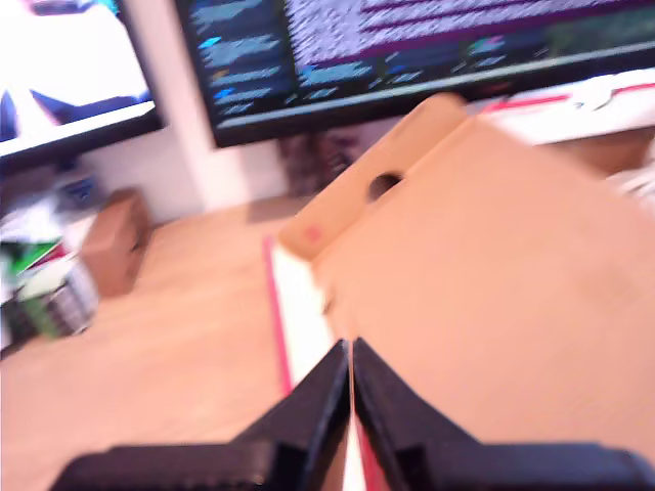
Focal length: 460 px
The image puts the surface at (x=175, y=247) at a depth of 51.7 cm.
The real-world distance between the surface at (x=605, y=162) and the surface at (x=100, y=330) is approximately 48.0 cm.
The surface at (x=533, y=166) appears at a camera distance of 29.4 cm.
